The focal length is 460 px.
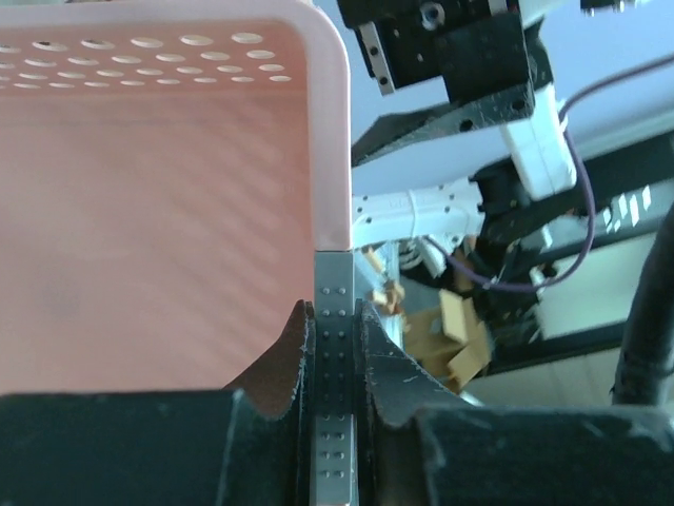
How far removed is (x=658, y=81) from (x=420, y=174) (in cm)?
45.2

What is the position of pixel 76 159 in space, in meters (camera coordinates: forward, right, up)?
(0.208, -0.120, 0.043)

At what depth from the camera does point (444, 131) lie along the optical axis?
0.27 m

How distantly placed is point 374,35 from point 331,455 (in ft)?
0.84

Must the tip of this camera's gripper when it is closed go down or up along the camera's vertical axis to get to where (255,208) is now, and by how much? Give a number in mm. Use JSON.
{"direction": "up", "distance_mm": 39}

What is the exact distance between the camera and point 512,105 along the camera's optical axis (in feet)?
0.90

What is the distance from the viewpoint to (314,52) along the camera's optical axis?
0.373 feet

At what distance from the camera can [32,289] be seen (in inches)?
8.64

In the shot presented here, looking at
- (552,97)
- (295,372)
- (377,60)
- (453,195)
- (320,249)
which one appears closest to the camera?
(295,372)

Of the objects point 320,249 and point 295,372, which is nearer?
point 295,372

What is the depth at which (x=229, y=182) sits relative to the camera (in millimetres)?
204

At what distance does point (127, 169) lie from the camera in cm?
20.6

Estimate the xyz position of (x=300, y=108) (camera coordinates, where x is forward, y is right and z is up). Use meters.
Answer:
(0.193, -0.015, 0.061)

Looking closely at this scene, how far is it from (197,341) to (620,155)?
3.188ft

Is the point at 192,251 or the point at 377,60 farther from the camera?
the point at 377,60

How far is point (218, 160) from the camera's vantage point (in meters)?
0.20

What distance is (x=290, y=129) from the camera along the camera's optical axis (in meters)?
0.20

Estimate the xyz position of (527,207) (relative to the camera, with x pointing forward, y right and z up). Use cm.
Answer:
(56.0, 23.5, 5.7)

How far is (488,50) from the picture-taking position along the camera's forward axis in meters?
0.27

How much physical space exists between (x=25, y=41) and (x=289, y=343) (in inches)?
4.75

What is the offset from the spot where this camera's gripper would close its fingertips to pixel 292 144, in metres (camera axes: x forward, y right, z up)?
(0.049, -0.020, 0.066)

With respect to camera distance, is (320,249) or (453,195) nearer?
(320,249)

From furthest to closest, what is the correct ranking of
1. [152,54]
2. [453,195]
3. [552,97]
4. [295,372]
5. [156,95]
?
[453,195]
[552,97]
[156,95]
[152,54]
[295,372]

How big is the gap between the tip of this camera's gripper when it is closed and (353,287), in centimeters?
3.1

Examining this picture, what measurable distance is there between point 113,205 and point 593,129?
95.6 cm

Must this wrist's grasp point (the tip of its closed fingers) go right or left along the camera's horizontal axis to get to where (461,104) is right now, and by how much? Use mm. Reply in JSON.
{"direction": "right", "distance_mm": 75}

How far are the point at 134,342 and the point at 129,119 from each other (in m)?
0.10
